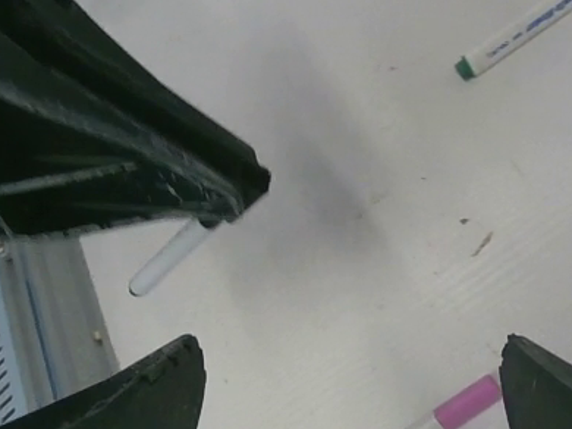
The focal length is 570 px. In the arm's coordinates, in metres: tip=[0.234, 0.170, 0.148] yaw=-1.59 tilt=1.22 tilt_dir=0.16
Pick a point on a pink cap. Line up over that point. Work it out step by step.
Pink cap: pixel (481, 394)
Where the gripper would land: (478, 393)
Gap right in the picture ≈ 0.002 m
Gap up in the picture ≈ -0.001 m
Picture right, in the arm's axes = (cos(yaw), sin(yaw)) = (cos(-1.59), sin(-1.59)) = (-0.019, -1.000)
Picture up, in the arm's axes = (-sin(yaw), cos(yaw)) = (1.000, -0.019)
Move = gap right * picture right + gap up * picture up = 0.002 * (-0.019, -1.000) + (-0.001) * (1.000, -0.019) = (-0.001, -0.002) m
Target = tip + move = (0.234, 0.170) + (-0.001, -0.002) = (0.233, 0.168) m
Length of the move = sqrt((-0.001)^2 + (-0.002)^2) = 0.002 m
Lined up before moving (within 0.02 m)? 0.002 < 0.02, so yes
